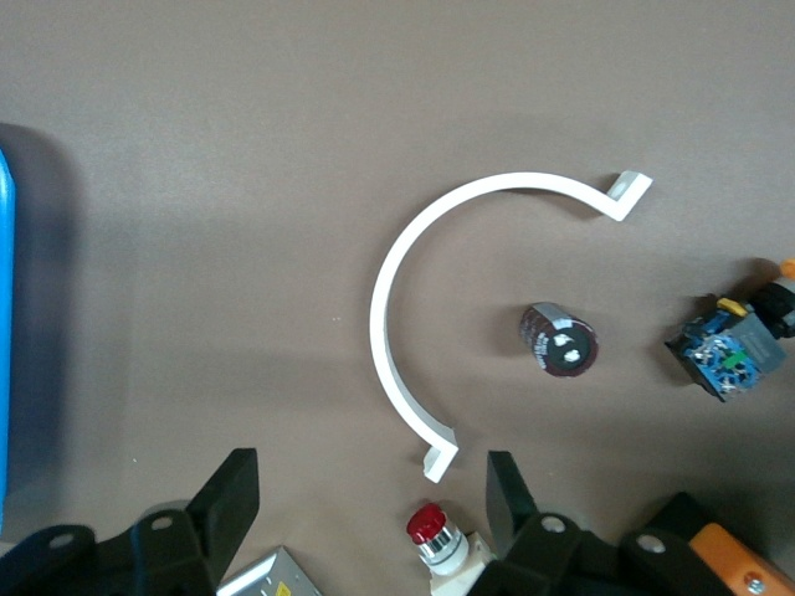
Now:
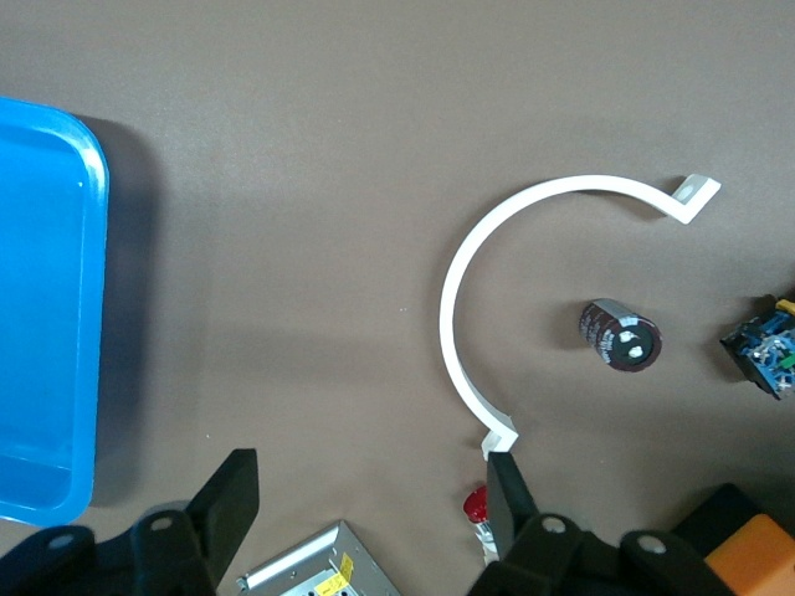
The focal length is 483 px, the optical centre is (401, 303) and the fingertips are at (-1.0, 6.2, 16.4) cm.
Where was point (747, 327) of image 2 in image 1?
[690, 327]
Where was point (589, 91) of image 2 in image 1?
[518, 88]
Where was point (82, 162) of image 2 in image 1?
out of view
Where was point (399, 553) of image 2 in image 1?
[342, 579]
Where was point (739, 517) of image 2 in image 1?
[692, 527]
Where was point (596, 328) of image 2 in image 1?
[532, 332]
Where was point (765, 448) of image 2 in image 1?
[716, 454]
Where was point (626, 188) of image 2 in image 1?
[559, 185]
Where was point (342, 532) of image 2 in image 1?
[280, 559]
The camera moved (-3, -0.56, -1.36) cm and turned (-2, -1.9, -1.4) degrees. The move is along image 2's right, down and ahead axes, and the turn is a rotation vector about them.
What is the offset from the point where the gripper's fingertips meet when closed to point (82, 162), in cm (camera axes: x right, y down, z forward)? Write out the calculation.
Match in image 1: out of view, so can't triangulate
Depth by eye ≈ 26.0 cm
Right of the camera ≈ -17.4 cm
Down from the camera ≈ -7.7 cm
Offset = (right, down, depth) - fingertips = (-17.4, -7.7, 26.0) - (-1.0, 6.2, 16.4) = (-16.4, -13.9, 9.6) cm
Between the fingers? no
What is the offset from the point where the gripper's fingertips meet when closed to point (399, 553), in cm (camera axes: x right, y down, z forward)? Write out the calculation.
Match in image 1: (342, 579)
Lens distortion: small
With the camera's turn undone = (342, 579) rotated by (2, 1.9, 1.4) degrees = (353, 555)
Shift in x = 353 - 399 = -46 px
Pixels from centre = 353 - 401 = -48 px
Depth = (focal length * move right - pixels from centre * move ahead) / shift = (483 * (-3) - (-48) * (-1.36)) / (-46) = (-1449 - 65.28) / (-46) = -1514.28 / (-46) = 32.9 cm
Right of the camera = (x - centre x) * depth / focal length = (399 - 401) * 32.9 / 483 = -0.1 cm
Down from the camera = (y - centre y) * depth / focal length = (553 - 303) * 32.9 / 483 = 17.0 cm
Offset = (right, down, depth) - fingertips = (-0.1, 17.0, 32.9) - (-1.0, 6.2, 16.4) = (0.9, 10.8, 16.5) cm
Between the fingers? no
